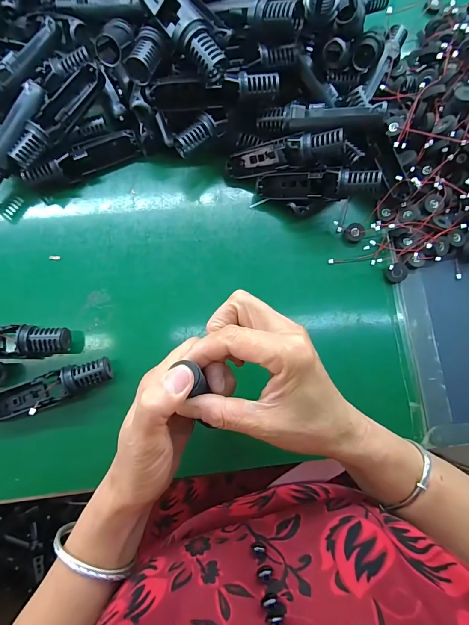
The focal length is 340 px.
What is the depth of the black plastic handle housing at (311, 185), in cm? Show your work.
Edges: (255, 188), (381, 182)
Actual span ≈ 12.9 cm
Span in the image = √((381 - 255)² + (188 - 182)²) = 126 px
Depth = focal length × actual span / span in the image = 340 × 12.9 / 126 = 34.8 cm
